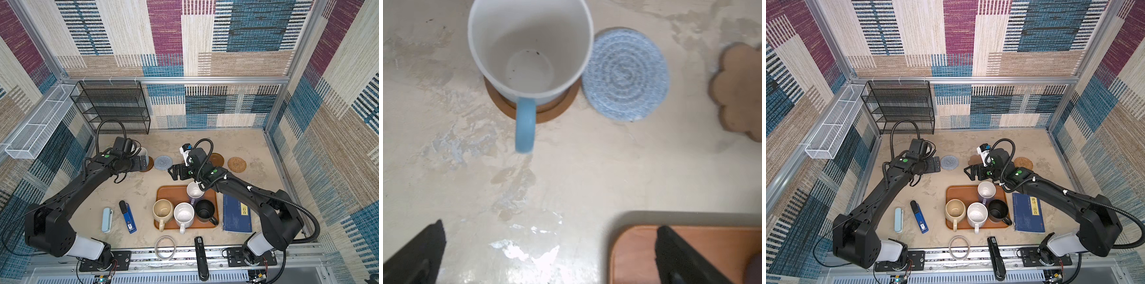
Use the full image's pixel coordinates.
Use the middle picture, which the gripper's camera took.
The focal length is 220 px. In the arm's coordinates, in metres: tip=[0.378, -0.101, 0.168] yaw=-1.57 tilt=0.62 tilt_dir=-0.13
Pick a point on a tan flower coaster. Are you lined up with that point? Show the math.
Tan flower coaster: at (757, 89)
Where the gripper would land, going straight down: (534, 184)
Error right in the picture ~ 0.278 m
Error up in the picture ~ 0.102 m
Picture right, in the arm's axes = (cos(yaw), sin(yaw)) = (cos(-1.57), sin(-1.57)) = (0.001, -1.000)
Picture up, in the arm's axes = (-sin(yaw), cos(yaw)) = (1.000, 0.001)
Move = error right * picture right + error up * picture up = 0.278 * (0.001, -1.000) + 0.102 * (1.000, 0.001) = (0.102, -0.278) m
New position = tip + move = (0.378, -0.101) + (0.102, -0.278) = (0.480, -0.379) m
Length of the move = sqrt(0.102**2 + (-0.278)**2) = 0.296 m
Lined up (within 0.02 m)? 0.296 >= 0.02, so no
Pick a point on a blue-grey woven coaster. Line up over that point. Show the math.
Blue-grey woven coaster: at (626, 75)
Where the gripper would land, going straight down: (534, 184)
Error right in the picture ~ 0.107 m
Error up in the picture ~ 0.116 m
Picture right, in the arm's axes = (cos(yaw), sin(yaw)) = (cos(-1.57), sin(-1.57)) = (0.001, -1.000)
Picture up, in the arm's axes = (-sin(yaw), cos(yaw)) = (1.000, 0.001)
Move = error right * picture right + error up * picture up = 0.107 * (0.001, -1.000) + 0.116 * (1.000, 0.001) = (0.116, -0.107) m
New position = tip + move = (0.378, -0.101) + (0.116, -0.107) = (0.494, -0.208) m
Length of the move = sqrt(0.116**2 + (-0.107)**2) = 0.158 m
Lined up already (within 0.02 m)? 0.158 >= 0.02, so no
